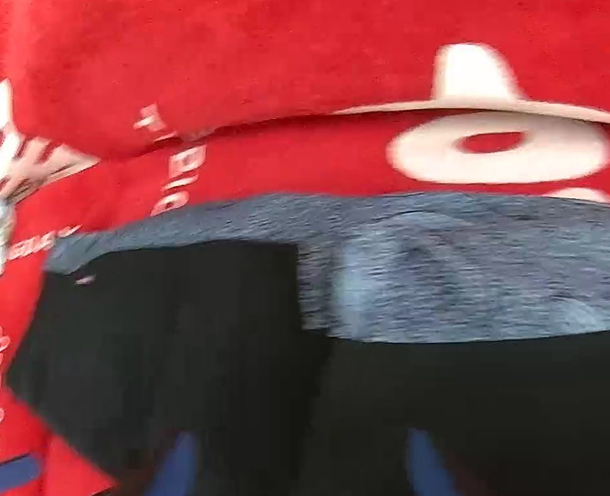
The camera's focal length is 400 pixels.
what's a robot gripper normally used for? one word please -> grasping
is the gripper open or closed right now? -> it's open, with its two blue tips apart.
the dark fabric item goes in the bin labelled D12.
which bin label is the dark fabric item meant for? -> it's meant for the bin labelled D12.
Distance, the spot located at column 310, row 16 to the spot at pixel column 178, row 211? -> 16.2 cm
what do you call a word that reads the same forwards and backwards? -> it's called a palindrome.
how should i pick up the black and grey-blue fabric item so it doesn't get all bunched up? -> pinch an edge and lift slowly
